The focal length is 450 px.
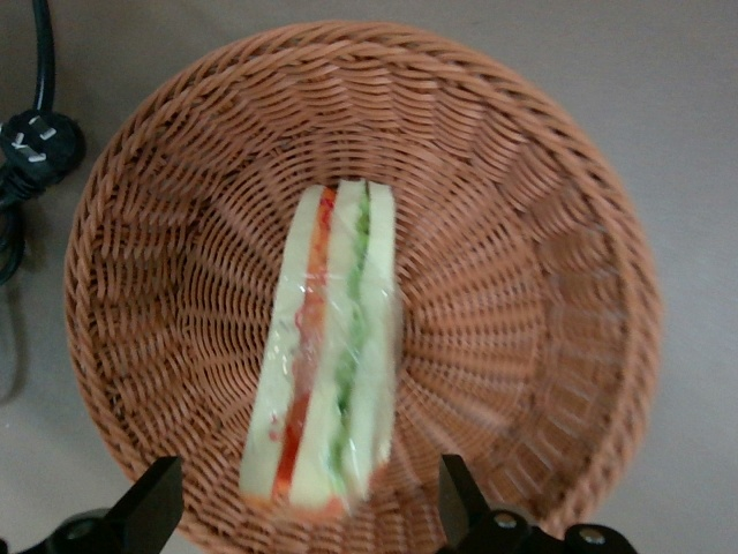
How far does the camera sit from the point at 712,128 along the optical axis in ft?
0.741

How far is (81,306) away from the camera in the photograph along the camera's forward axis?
224 mm

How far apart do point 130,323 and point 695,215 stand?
0.309 meters

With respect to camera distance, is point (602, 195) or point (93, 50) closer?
point (602, 195)

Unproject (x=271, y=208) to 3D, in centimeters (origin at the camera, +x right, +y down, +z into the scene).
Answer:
(-5.7, -4.2, 25.2)

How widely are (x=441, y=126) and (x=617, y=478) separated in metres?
0.185

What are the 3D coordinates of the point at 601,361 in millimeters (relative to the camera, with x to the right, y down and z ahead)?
(111, 38, 216)

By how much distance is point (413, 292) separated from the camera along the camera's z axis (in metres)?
0.249

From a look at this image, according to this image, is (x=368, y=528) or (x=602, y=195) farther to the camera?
(x=368, y=528)

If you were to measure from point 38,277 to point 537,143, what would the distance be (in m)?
0.318

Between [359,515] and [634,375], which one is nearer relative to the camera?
[634,375]

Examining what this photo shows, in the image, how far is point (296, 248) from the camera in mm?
203

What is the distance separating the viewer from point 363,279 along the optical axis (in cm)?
19.8

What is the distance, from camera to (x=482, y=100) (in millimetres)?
198

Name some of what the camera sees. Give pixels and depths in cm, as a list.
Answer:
- reddish-brown wicker basket (531, 231): 22.9 cm
- sandwich (328, 359): 18.9 cm

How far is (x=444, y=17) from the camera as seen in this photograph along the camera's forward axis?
0.236 metres

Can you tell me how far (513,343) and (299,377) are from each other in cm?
12.0

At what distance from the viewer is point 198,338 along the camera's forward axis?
0.265m
